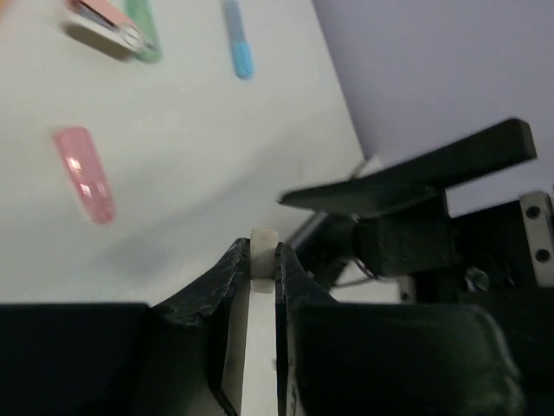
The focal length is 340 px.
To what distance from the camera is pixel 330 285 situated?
54.8cm

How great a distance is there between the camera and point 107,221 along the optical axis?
0.305 meters

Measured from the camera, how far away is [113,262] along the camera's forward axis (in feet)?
1.009

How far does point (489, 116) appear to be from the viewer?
23.63 inches

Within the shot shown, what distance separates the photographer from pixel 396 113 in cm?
68.7

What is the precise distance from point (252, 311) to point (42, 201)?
0.257 m

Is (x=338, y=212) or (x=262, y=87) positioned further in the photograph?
(x=262, y=87)

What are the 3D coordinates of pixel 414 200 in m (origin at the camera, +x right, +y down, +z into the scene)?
(0.077, -0.006, 0.191)

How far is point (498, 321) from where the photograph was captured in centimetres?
15.6

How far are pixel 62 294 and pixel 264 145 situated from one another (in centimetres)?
30.6

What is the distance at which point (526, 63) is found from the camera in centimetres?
53.8

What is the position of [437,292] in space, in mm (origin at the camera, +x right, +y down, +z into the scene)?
(95, 48, 201)

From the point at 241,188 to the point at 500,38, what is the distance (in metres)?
0.486

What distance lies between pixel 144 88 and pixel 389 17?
484 millimetres

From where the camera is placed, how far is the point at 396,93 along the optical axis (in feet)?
2.188

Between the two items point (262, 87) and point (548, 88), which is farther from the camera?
point (548, 88)

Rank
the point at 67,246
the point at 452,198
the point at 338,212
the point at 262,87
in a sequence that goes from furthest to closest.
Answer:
the point at 452,198 > the point at 262,87 > the point at 67,246 > the point at 338,212

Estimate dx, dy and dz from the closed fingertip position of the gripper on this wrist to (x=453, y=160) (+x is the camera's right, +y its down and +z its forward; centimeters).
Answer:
(9.4, -4.2, 1.9)

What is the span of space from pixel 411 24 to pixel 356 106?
18.0cm

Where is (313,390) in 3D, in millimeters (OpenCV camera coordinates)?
(4, 18, 35)

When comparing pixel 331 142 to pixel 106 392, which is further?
pixel 331 142

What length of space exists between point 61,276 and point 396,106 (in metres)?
0.637

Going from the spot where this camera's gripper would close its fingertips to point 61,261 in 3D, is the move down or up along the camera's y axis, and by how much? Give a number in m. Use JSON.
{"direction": "down", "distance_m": 0.024}

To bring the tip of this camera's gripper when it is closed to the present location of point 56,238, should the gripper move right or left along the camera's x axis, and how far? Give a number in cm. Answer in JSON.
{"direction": "left", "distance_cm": 17.4}

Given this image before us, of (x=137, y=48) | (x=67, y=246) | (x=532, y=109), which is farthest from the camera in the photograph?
(x=532, y=109)

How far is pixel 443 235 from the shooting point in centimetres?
19.0

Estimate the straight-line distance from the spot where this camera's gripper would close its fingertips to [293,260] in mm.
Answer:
34
